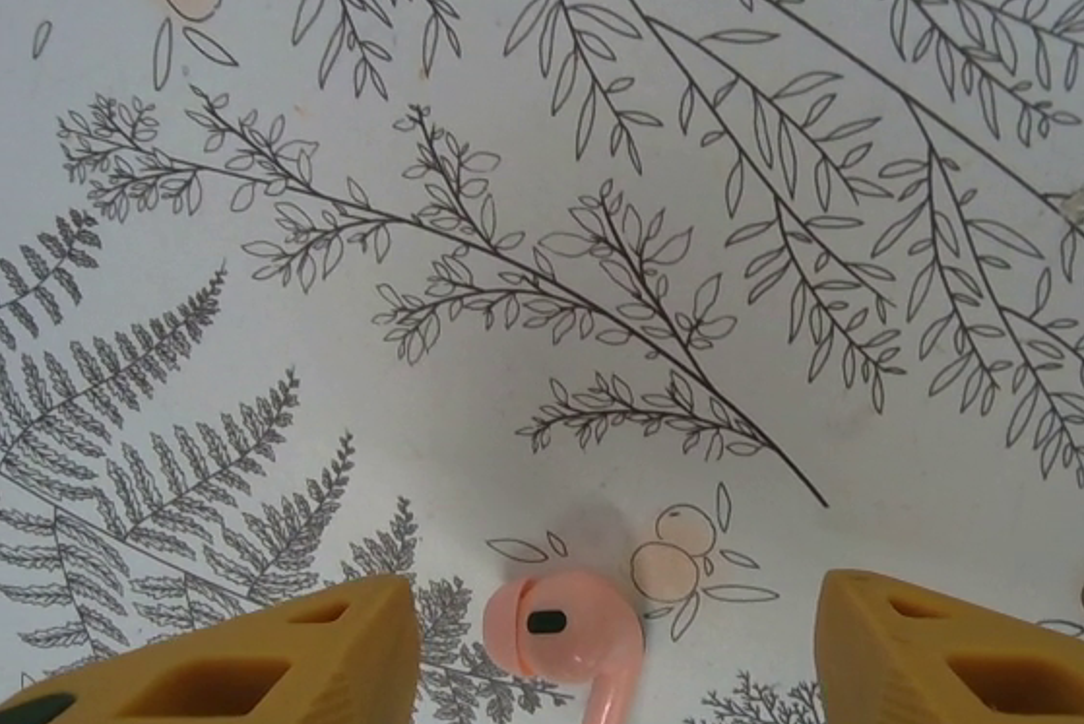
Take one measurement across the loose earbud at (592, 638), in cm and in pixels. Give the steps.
Real size ~ 1.6 cm
Edge pixels: (548, 680), (630, 603)
Apparent size = sqrt((630 - 548)**2 + (680 - 603)**2) = 112 px
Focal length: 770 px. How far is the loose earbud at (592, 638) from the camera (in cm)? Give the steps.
Depth = focal length * real size / apparent size = 770 * 1.6 / 112 = 11.0 cm
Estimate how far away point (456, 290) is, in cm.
10.7
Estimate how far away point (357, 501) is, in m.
0.117
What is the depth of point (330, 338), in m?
0.112
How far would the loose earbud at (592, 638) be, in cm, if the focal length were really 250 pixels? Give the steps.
Depth = focal length * real size / apparent size = 250 * 1.6 / 112 = 3.6 cm
